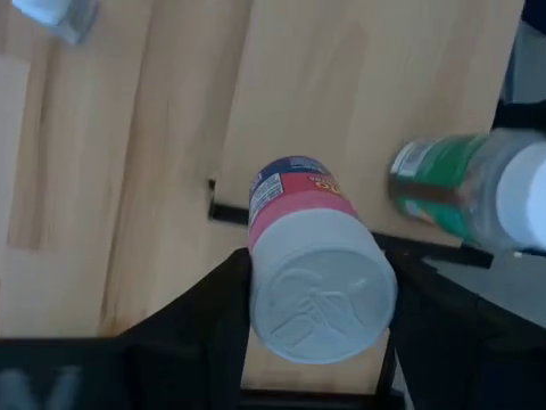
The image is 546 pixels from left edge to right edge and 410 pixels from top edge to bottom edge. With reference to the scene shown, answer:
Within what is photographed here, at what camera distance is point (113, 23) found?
0.35m

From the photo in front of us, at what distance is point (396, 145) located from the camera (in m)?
0.27

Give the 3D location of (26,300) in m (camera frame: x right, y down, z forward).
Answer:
(-0.244, 0.094, 0.372)

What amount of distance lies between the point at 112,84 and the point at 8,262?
199 millimetres

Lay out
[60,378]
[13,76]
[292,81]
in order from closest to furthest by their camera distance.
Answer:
[60,378] → [292,81] → [13,76]

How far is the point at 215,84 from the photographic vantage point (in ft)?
1.24

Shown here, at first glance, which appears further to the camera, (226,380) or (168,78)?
(168,78)

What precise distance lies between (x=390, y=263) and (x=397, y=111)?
0.20m

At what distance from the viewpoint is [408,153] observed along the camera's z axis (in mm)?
250

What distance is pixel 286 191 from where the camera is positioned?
118 millimetres

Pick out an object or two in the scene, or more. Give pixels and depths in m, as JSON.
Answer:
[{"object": "pink-labelled bottle", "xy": [313, 279], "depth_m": 0.088}, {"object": "green-labelled bottle", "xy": [490, 187], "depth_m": 0.180}]

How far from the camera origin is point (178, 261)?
1.300 feet

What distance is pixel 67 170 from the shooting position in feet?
1.19

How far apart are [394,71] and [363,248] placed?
21.4cm

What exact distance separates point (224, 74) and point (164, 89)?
62 mm

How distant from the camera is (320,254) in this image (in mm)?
86

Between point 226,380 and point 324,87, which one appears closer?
point 226,380

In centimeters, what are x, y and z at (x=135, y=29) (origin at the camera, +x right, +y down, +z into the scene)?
(-13.1, -16.8, 35.7)
